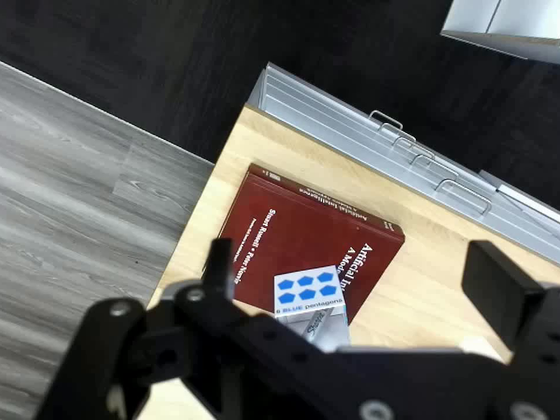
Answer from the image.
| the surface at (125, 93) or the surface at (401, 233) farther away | the surface at (125, 93) |
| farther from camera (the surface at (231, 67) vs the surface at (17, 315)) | the surface at (17, 315) |
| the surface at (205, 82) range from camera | 1.4 meters |
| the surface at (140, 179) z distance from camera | 1.5 meters |
